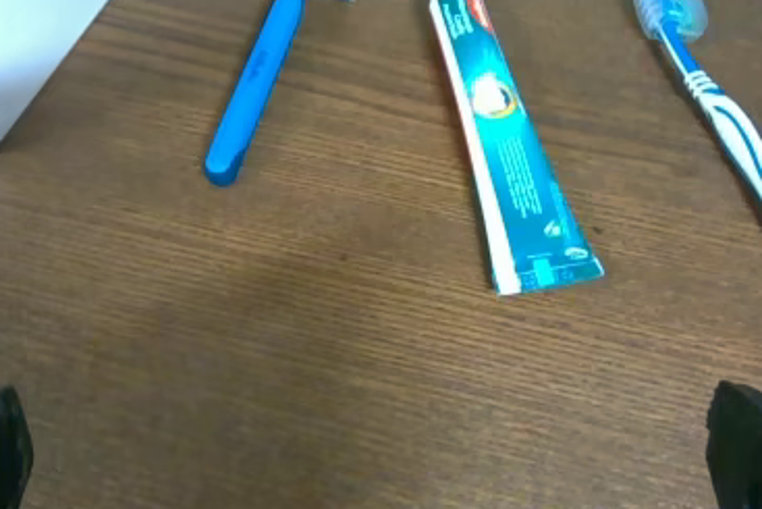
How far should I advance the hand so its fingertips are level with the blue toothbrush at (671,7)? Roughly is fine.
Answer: About 22 centimeters along the axis.
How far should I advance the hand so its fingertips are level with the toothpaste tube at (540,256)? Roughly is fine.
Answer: About 11 centimeters along the axis.
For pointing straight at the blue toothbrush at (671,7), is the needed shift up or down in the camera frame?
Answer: Head up to aim at the blue toothbrush at (671,7).
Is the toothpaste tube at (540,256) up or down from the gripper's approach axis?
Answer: In the end effector's frame, the vertical direction toward the toothpaste tube at (540,256) is down.
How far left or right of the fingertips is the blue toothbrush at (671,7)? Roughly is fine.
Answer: Probably 13 centimeters right.
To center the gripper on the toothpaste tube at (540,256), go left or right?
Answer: right
